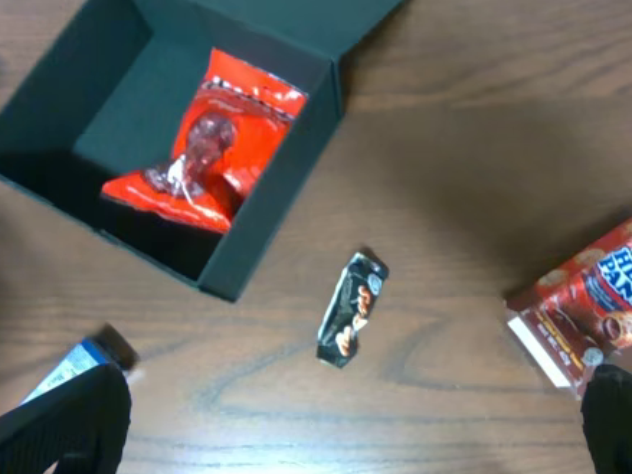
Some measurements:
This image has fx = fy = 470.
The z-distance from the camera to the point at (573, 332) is 294mm.
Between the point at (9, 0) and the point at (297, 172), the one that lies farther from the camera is the point at (9, 0).
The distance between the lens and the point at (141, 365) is 366mm.
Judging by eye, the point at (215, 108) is 362mm from the camera.
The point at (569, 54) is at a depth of 391mm.
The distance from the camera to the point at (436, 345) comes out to 344mm.
